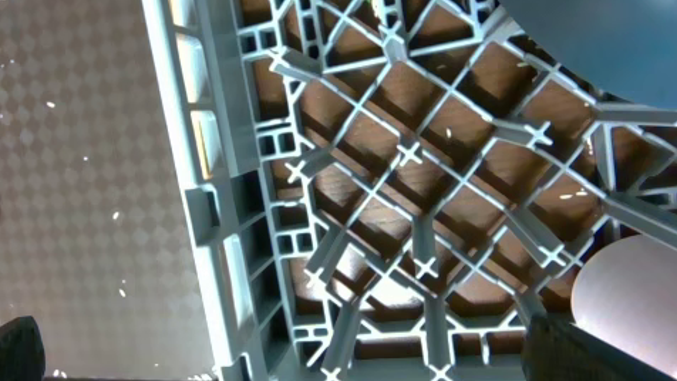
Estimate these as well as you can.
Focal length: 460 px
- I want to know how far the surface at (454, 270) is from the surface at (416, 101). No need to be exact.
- Roughly 4 in
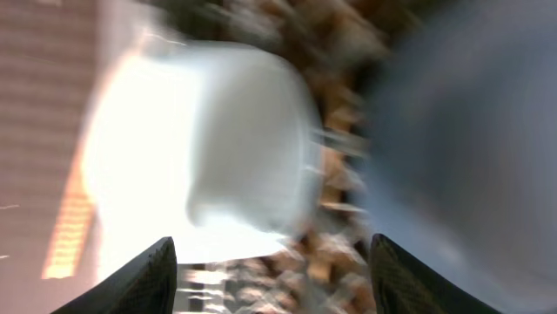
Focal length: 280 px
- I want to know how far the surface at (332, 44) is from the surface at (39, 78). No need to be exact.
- Roughly 9 in
